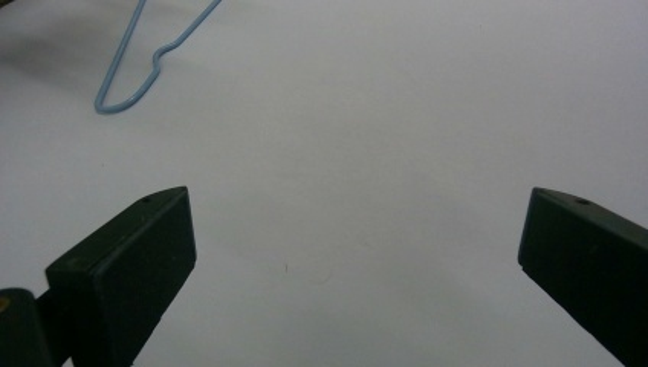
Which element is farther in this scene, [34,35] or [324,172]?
[34,35]

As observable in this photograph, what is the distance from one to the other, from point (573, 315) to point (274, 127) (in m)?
0.202

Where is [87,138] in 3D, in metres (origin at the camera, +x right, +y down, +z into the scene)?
(-0.173, -0.033, 0.243)

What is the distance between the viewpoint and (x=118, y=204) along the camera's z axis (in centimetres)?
21.4

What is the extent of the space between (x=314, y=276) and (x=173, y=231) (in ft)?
0.383

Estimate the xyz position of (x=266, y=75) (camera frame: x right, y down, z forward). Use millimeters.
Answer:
(-46, -87, 270)

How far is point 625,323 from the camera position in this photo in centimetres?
6.7

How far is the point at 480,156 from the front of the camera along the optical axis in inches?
8.75

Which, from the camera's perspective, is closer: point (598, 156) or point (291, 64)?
point (598, 156)

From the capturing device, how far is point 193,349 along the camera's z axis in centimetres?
16.9

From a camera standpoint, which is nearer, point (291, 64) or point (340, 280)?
point (340, 280)

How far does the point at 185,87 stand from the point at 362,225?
0.595 feet

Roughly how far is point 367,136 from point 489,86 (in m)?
0.108

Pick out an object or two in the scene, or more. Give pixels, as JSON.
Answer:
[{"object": "hanger", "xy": [155, 71]}]

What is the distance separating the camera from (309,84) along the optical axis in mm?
263

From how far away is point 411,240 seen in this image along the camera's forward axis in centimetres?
19.4

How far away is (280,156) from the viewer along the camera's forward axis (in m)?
0.228

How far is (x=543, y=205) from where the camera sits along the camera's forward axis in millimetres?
84
